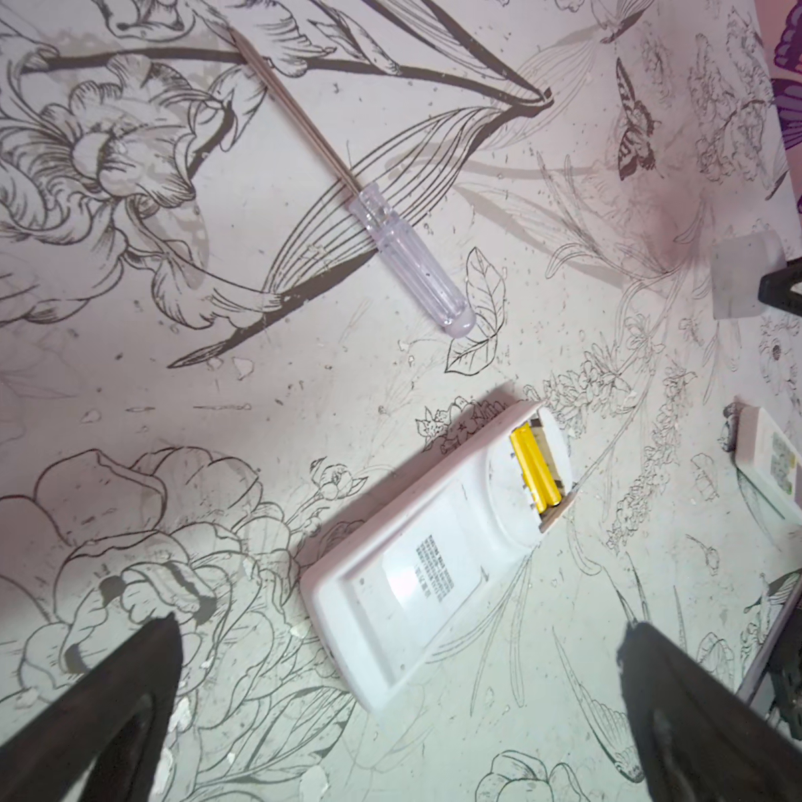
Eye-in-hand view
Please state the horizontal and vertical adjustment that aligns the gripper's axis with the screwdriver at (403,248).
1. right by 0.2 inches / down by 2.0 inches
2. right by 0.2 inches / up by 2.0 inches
2. right by 0.2 inches / up by 2.0 inches
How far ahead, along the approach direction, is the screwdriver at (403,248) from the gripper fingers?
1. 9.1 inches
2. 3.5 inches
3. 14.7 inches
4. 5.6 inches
4. 5.6 inches
